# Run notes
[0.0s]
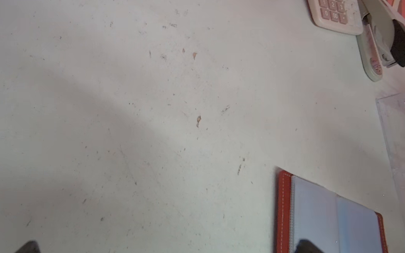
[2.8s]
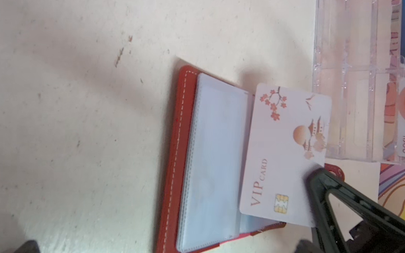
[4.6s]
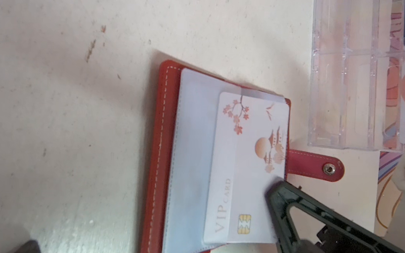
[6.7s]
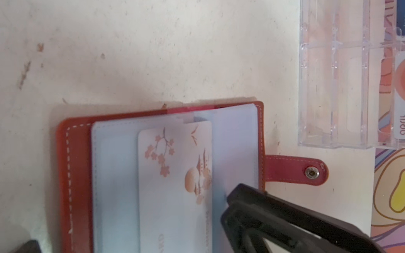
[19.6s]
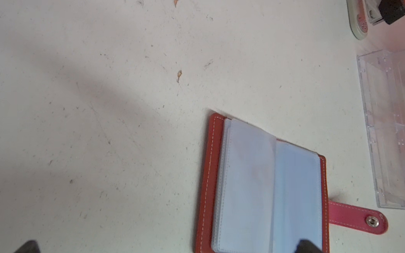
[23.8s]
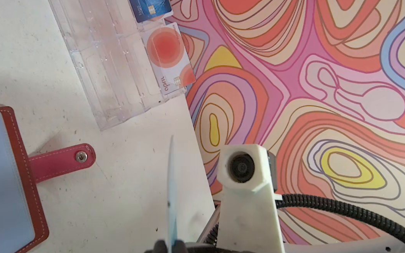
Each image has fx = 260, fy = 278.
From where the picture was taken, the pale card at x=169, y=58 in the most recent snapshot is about 14.5 in away.
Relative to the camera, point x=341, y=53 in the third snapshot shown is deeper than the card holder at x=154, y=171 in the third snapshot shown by 7.2 in.
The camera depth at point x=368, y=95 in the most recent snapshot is 28.9 in.
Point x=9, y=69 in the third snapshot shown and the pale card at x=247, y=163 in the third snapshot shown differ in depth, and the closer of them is point x=9, y=69 in the third snapshot shown.
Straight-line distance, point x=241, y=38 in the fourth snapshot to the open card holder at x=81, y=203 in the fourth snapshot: 5.9 in.
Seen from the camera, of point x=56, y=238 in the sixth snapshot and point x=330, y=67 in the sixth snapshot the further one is point x=330, y=67 in the sixth snapshot.
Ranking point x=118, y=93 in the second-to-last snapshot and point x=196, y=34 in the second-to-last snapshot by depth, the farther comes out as point x=196, y=34 in the second-to-last snapshot.
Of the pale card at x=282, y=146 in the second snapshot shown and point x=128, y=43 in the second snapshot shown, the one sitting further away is the pale card at x=282, y=146 in the second snapshot shown.
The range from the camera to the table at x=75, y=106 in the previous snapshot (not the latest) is 6.2 in.
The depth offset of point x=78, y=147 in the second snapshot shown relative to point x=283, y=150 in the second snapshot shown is -3.4 in.
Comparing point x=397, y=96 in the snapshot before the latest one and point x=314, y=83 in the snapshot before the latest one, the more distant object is point x=397, y=96 in the snapshot before the latest one.
